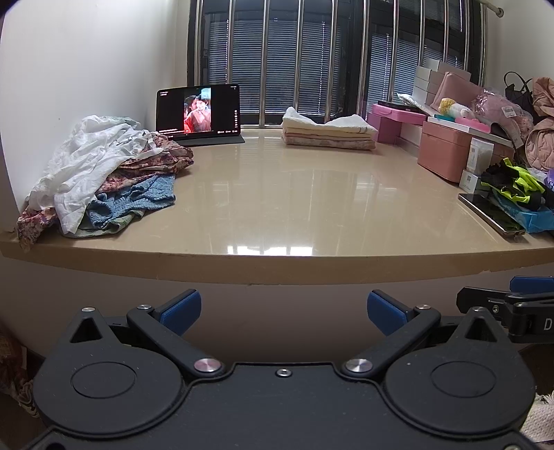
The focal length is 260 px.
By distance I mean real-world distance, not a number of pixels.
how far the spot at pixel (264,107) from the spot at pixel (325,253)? Looks like 81.6 centimeters.
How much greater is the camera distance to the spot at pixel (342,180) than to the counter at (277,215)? It's 13.0 centimeters farther away.
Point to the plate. I'd need a view that shows the plate, and this one doesn't.
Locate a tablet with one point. (199,113)
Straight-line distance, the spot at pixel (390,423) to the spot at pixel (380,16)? I'd say 117.7 centimeters.
